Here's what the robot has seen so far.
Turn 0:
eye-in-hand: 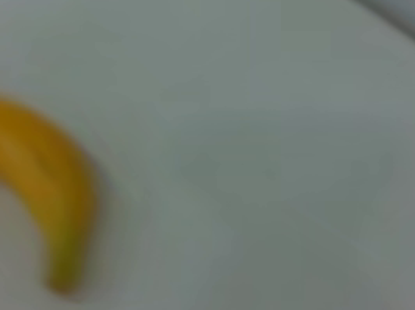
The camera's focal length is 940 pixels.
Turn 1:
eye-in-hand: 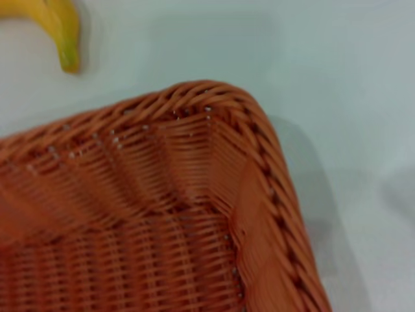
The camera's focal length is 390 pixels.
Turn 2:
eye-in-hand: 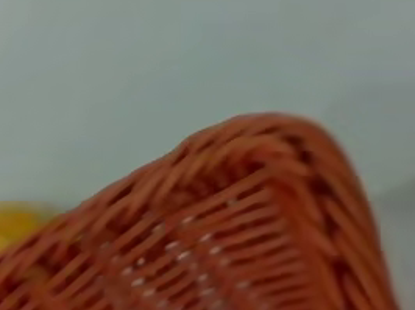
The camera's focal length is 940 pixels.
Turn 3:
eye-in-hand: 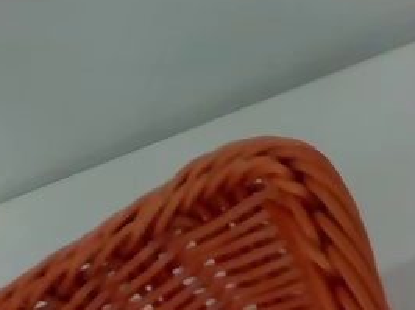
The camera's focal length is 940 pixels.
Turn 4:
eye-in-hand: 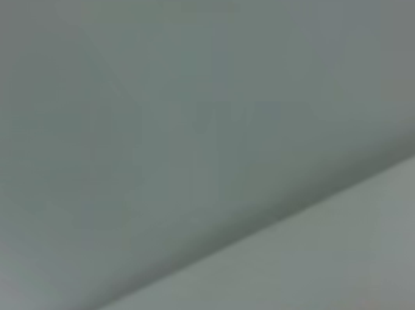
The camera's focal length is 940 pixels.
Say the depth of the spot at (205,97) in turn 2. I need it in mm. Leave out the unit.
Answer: 450
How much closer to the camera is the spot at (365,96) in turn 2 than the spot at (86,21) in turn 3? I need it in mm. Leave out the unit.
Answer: 85
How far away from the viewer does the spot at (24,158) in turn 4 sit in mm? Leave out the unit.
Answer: 535
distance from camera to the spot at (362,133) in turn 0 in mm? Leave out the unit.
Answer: 465
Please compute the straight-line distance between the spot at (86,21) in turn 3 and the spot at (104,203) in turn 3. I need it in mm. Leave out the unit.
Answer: 107
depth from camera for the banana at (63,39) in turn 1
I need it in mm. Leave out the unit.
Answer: 296
